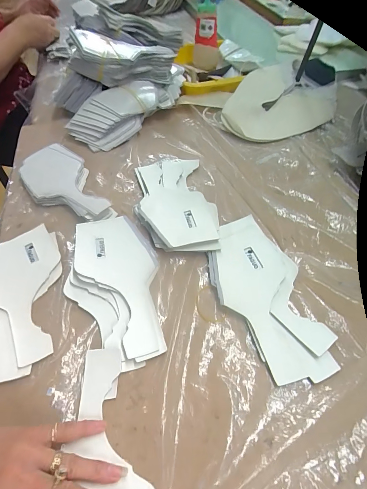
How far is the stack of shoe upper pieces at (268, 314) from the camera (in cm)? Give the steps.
Edges: (219, 228), (324, 380)
Real size ~ 22.5 cm
Size in pixels = sqrt((324 - 219)**2 + (380 - 228)**2) = 185 px
Focal length ~ 270 px
Distance = focal length * real size / size in pixels = 270 * 22.5 / 185 = 32.8 cm
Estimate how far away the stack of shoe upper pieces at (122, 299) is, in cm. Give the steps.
Edges: (107, 218), (123, 371)
Real size ~ 19.3 cm
Size in pixels = sqrt((123 - 107)**2 + (371 - 218)**2) = 154 px
Distance = focal length * real size / size in pixels = 270 * 19.3 / 154 = 33.8 cm
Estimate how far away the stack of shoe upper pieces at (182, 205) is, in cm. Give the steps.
Edges: (177, 159), (177, 251)
Real size ~ 14.3 cm
Size in pixels = 251 - 159 = 92 px
Distance = focal length * real size / size in pixels = 270 * 14.3 / 92 = 42.0 cm
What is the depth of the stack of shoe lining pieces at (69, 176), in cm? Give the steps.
Edges: (50, 144), (97, 220)
Real size ~ 14.5 cm
Size in pixels = sqrt((97 - 50)**2 + (220 - 144)**2) = 89 px
Distance = focal length * real size / size in pixels = 270 * 14.5 / 89 = 44.0 cm
